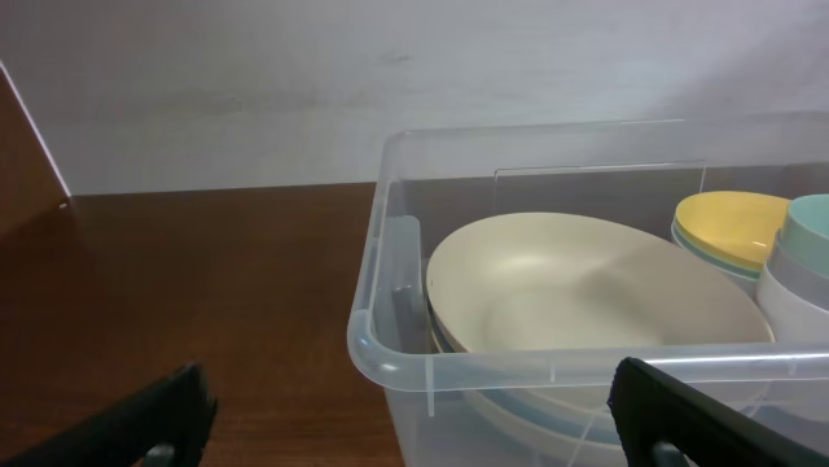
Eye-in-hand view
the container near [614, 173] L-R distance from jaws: right: 7 inches
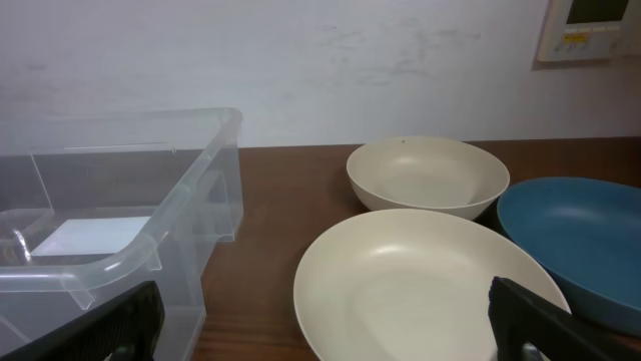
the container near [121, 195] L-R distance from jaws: left: 11 inches
